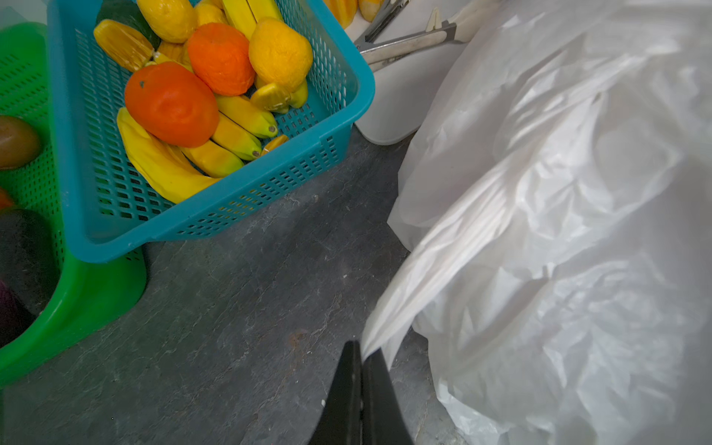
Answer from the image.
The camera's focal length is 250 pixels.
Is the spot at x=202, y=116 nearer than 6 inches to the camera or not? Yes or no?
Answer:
no
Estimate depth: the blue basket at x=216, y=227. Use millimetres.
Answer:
The camera is 264 millimetres from the blue basket at x=216, y=227.
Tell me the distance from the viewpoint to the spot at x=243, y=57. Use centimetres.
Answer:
The spot at x=243, y=57 sits about 26.7 centimetres away.
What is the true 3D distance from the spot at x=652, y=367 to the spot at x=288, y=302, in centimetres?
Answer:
approx 24.9 centimetres
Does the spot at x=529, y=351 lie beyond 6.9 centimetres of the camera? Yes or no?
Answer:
yes
